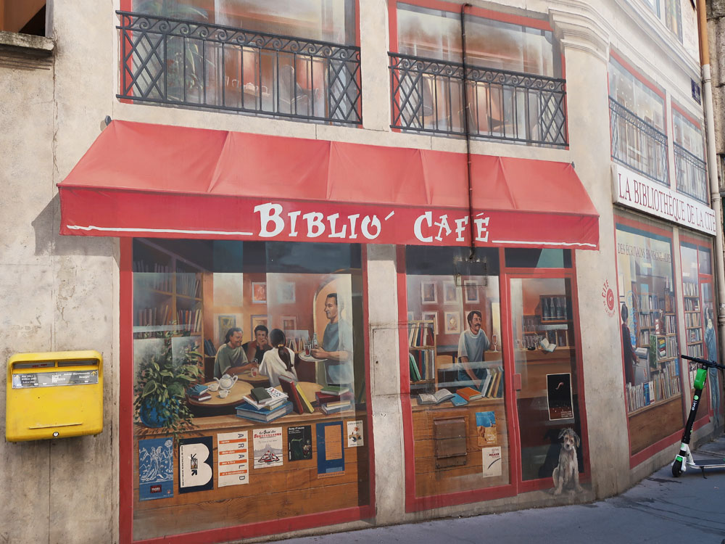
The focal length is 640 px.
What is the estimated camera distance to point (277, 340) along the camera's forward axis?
20.4 feet

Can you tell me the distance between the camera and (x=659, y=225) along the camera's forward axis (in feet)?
32.6

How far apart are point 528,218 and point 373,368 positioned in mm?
2338

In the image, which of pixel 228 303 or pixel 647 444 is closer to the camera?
pixel 228 303

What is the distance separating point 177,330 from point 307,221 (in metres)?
1.53

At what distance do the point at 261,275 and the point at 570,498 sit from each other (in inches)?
173

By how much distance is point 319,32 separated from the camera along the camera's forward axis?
6633 mm

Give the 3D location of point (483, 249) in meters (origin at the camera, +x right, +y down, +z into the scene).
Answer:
(1.37, -0.26, 7.21)

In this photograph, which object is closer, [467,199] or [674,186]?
[467,199]

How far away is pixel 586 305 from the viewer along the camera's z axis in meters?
7.70

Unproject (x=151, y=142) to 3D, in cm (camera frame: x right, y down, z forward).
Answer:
(-186, -114, 564)

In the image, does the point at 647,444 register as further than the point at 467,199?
Yes

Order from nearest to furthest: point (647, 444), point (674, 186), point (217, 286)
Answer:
point (217, 286), point (647, 444), point (674, 186)

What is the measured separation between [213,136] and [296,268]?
148 centimetres

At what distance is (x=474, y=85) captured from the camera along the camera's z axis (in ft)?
24.4

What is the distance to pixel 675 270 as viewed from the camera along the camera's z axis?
10523 millimetres

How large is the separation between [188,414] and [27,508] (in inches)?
56.4

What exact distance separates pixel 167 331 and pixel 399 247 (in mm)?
2500

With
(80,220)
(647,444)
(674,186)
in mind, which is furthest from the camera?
(674,186)

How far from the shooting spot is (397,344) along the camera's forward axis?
668cm

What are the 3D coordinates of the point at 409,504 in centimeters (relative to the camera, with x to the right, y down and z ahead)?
(48, 238, 656)

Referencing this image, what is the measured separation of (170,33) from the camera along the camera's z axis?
5.93 m

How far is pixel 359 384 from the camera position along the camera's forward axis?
21.4 ft
